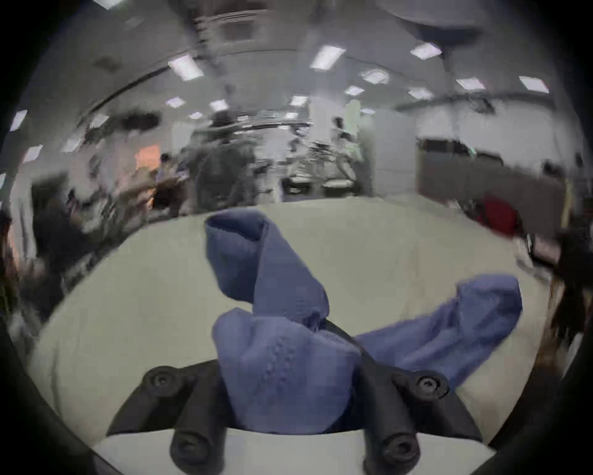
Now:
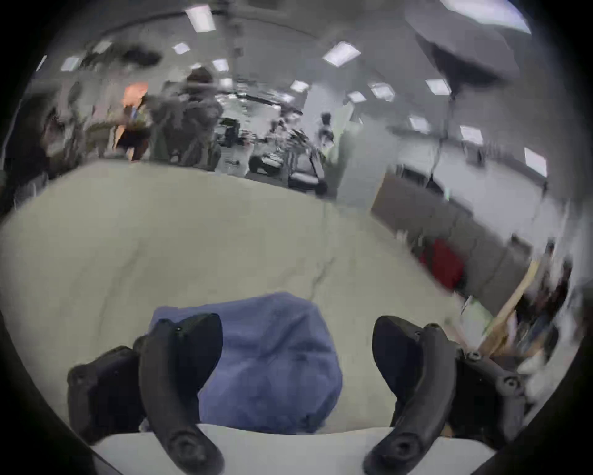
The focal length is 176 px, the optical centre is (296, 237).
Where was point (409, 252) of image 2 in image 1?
[465, 216]
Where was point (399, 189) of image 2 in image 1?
[431, 163]
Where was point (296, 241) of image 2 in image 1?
[379, 238]
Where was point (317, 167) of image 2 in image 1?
[347, 169]
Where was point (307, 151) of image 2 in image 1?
[331, 158]
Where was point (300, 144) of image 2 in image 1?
[323, 153]
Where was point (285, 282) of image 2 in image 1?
[393, 272]
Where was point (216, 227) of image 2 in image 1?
[309, 246]
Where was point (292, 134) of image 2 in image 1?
[312, 147]
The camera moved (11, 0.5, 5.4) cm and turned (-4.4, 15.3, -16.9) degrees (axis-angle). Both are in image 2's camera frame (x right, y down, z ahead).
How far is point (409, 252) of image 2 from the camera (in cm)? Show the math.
Same point in image 1: (465, 216)
Lens distortion: too large to triangulate
Depth ≈ 83.3 cm
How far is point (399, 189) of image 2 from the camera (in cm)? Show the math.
Same point in image 1: (431, 163)
Lens distortion: too large to triangulate
Depth ≈ 103.0 cm
